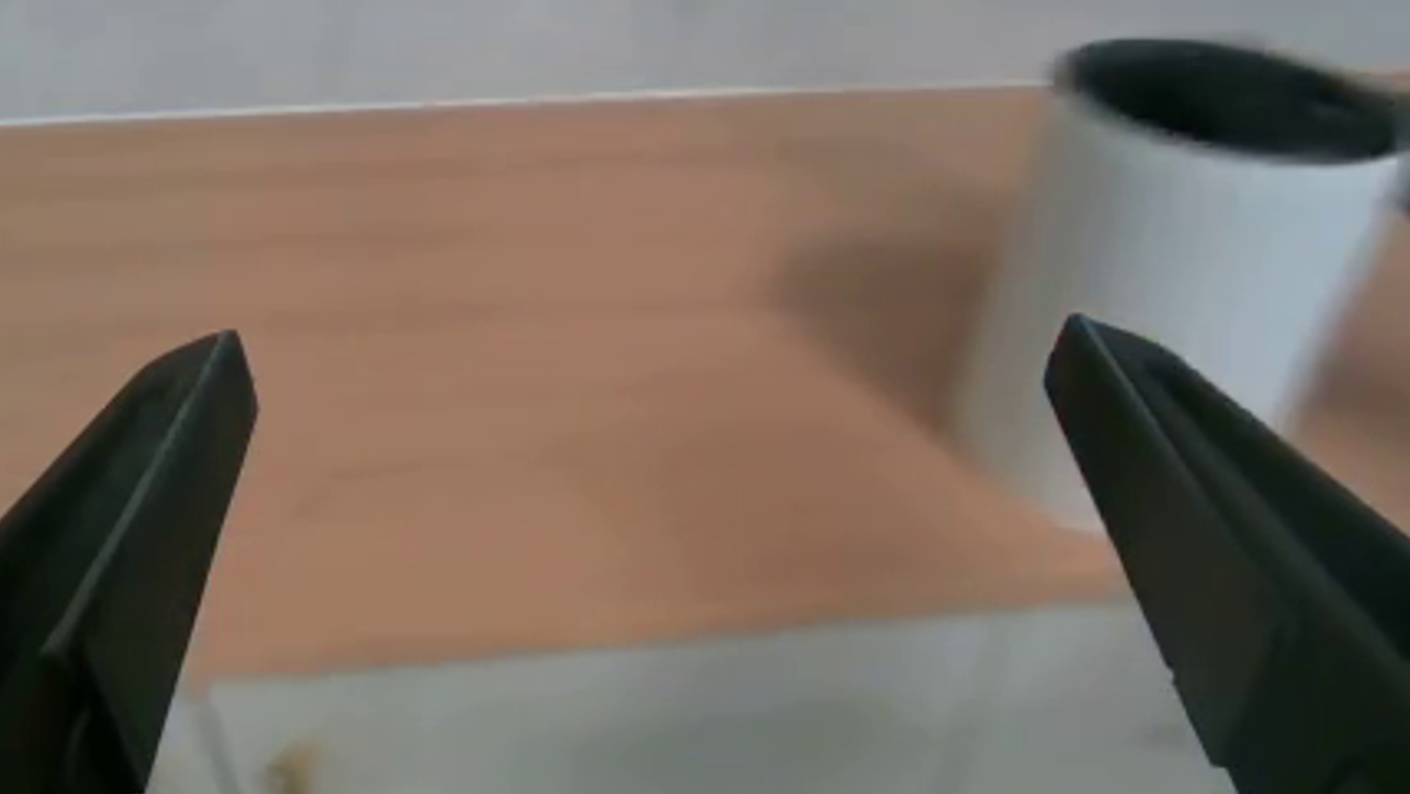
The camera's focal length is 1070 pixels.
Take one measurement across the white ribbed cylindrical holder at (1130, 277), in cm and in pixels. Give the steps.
Real size ≈ 13.7 cm
Edges: (1007, 238), (1324, 338)
Size in pixels = sqrt((1324 - 1007)^2 + (338 - 238)^2) = 332 px
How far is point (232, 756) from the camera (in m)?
0.492
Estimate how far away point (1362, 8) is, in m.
1.002
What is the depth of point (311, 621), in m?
0.463
